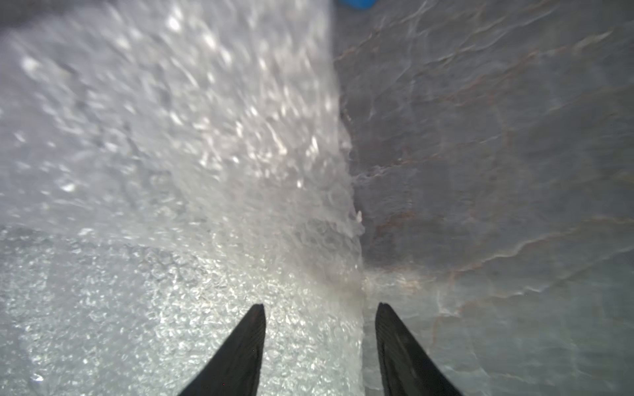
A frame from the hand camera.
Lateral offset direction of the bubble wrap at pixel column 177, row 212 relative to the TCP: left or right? left
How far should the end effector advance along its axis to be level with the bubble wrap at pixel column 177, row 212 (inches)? 2.3
